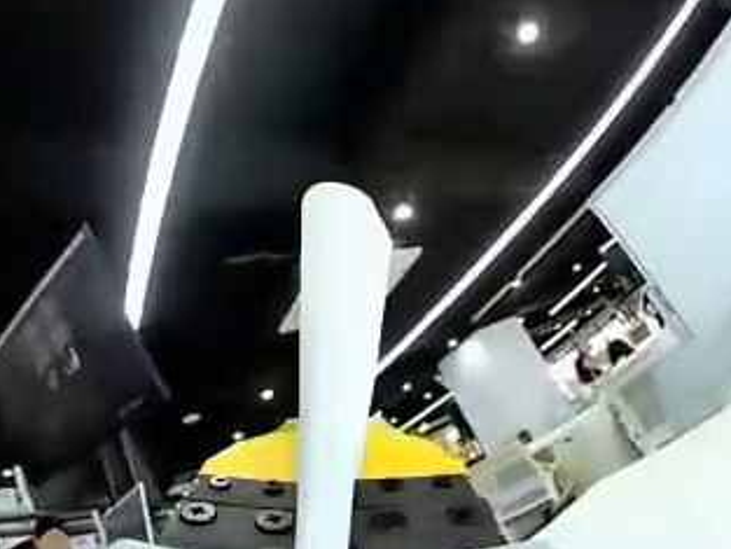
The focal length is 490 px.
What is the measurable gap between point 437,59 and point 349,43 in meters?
0.593

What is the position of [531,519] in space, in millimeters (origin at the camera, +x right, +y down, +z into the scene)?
(1155, 1727, 2990)

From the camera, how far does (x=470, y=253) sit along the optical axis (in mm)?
4561

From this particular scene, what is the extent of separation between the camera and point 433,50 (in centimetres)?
258.5

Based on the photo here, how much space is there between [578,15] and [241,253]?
2822 mm

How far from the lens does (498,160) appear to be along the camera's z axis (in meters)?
3.610

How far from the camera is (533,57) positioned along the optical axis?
2.905m

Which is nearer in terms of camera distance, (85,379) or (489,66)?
(85,379)

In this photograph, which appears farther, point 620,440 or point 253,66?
point 620,440

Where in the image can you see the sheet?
[335,409]

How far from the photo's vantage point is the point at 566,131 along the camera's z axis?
368.6 cm

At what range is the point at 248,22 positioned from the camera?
2033 millimetres

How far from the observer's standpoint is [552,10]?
104.51 inches

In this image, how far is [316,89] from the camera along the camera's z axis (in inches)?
98.67

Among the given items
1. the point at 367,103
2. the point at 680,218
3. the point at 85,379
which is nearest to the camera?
the point at 85,379

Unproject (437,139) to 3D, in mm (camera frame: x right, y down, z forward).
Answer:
(490, -892, 3174)

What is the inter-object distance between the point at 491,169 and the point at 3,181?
3309mm

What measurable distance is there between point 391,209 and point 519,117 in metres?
1.160
